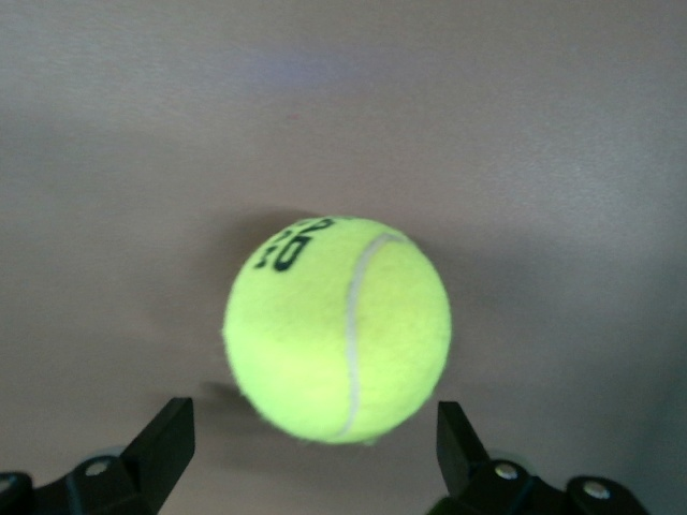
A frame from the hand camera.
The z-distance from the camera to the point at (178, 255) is 0.15 m.
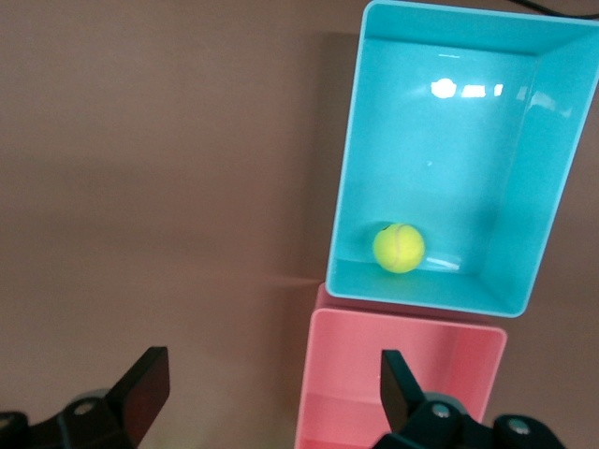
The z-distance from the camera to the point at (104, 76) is 0.47 m.
